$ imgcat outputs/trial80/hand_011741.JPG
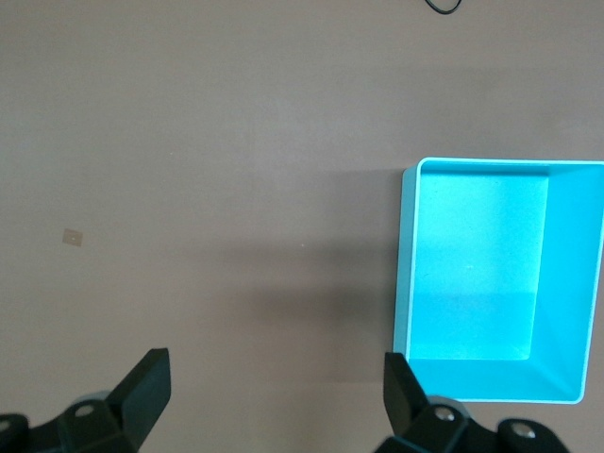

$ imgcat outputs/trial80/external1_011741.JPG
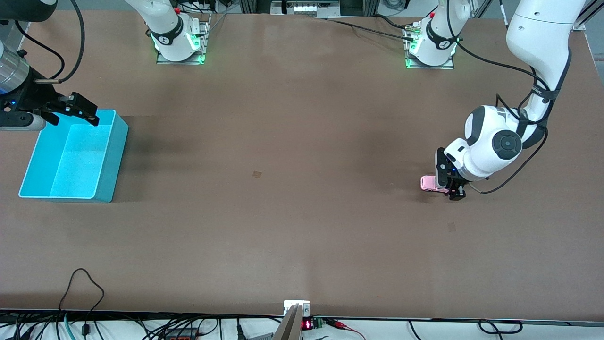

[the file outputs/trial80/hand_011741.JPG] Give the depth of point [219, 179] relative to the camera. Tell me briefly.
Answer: Roughly 54.9 centimeters.
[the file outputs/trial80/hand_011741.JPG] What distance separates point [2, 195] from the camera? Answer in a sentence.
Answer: I'd estimate 55.1 centimeters.
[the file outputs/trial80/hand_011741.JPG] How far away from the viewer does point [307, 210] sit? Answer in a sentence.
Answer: I'd say 55.4 centimeters.
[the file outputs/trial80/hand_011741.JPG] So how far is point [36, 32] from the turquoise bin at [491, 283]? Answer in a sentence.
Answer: They're about 77.3 centimeters apart.
